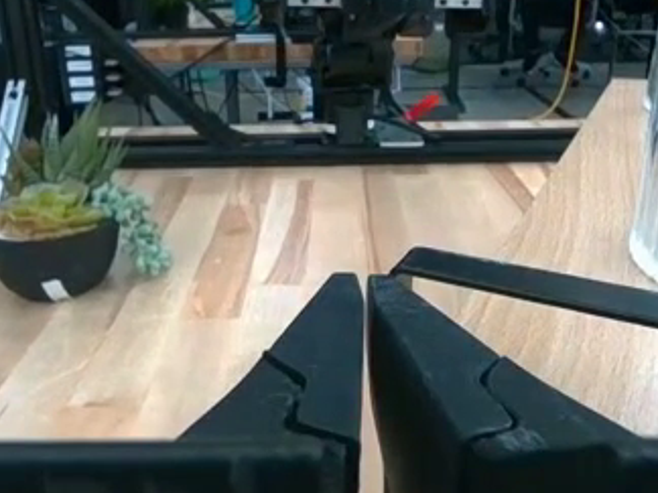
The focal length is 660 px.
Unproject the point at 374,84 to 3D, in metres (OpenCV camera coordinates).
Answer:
(0.050, -0.181, 0.729)

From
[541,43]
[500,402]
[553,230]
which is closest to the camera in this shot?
[500,402]

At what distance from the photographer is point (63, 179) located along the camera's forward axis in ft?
1.576

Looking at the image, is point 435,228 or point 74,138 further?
point 435,228

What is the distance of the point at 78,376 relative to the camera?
404 mm

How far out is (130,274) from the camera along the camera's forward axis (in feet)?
1.700

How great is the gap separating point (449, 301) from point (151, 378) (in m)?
0.304

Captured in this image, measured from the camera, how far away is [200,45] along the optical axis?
168.1cm

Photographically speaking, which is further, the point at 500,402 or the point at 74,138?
the point at 74,138

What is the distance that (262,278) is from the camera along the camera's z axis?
515 mm

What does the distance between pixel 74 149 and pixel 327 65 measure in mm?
315

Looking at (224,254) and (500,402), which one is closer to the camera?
(500,402)

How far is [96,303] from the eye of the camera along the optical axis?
1.577 feet

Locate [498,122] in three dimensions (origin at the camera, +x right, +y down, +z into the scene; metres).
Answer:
(0.215, -0.159, 0.841)

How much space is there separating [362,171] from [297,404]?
674 millimetres

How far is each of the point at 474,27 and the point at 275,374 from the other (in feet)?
1.891

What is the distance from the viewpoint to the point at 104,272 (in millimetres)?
496

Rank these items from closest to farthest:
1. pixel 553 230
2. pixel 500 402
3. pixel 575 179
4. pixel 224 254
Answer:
1. pixel 500 402
2. pixel 553 230
3. pixel 575 179
4. pixel 224 254

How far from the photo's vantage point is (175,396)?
386 mm

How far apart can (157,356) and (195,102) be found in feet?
1.326

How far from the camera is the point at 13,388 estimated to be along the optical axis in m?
0.394

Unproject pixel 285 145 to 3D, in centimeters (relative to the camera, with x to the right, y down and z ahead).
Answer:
(-5.1, -11.9, 76.6)

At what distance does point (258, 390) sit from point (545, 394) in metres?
0.029
